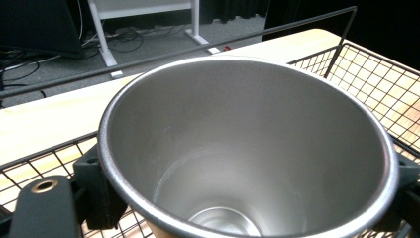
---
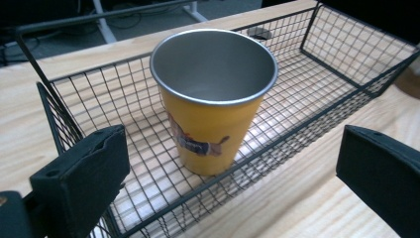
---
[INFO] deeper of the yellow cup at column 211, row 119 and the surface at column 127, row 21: The surface at column 127, row 21
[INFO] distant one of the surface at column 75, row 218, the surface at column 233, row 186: The surface at column 233, row 186
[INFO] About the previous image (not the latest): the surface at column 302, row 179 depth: 9.2 centimeters
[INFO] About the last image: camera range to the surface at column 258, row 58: 16.5 centimeters
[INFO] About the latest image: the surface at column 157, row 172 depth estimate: 21.0 centimeters
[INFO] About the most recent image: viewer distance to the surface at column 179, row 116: 13.9 centimeters
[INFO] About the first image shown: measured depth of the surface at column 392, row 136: 26.4 centimeters
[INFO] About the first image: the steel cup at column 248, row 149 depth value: 11.6 centimeters
